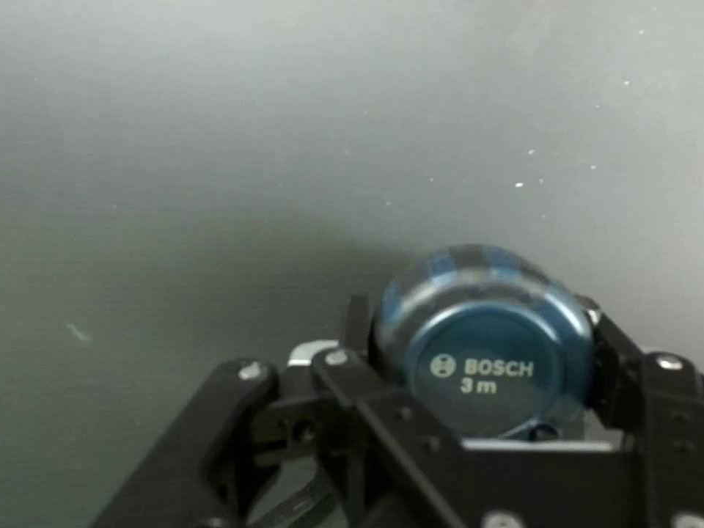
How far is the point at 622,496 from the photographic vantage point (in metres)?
0.083

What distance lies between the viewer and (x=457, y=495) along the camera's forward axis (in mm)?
73

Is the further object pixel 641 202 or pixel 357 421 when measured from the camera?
pixel 641 202

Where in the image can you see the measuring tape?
(487, 359)

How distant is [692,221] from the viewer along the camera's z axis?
205 mm

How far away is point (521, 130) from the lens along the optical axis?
20.2 cm

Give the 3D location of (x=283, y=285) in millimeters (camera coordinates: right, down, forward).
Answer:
(-28, 9, 223)

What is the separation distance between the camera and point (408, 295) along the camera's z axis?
0.457ft

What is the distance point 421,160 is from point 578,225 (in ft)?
0.220

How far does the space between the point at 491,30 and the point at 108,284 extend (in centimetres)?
18.2

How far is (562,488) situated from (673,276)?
0.160 m

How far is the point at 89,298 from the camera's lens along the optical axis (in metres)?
0.231

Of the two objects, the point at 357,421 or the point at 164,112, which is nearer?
the point at 357,421

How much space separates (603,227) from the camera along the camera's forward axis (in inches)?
8.17

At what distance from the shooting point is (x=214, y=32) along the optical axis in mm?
202

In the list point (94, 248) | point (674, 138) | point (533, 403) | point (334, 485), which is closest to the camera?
point (334, 485)

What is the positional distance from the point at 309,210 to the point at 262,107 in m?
0.043

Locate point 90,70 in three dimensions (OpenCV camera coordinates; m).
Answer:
(-0.099, -0.074, 0.209)
